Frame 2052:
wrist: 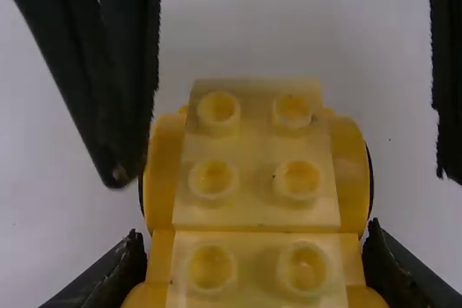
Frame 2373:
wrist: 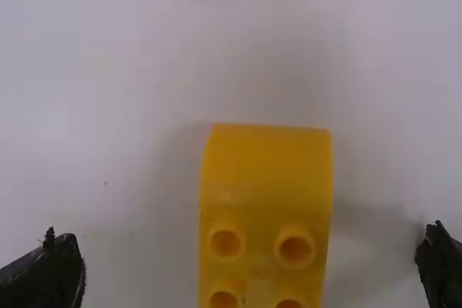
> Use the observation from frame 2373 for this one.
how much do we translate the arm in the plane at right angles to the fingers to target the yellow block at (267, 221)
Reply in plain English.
5 millimetres right and 19 millimetres up, then it's aligned.
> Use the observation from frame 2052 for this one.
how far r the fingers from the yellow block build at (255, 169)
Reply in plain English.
Around 35 millimetres to the yellow block build at (255, 169).
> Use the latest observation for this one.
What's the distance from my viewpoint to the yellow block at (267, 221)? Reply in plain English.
Depth: 79 millimetres.
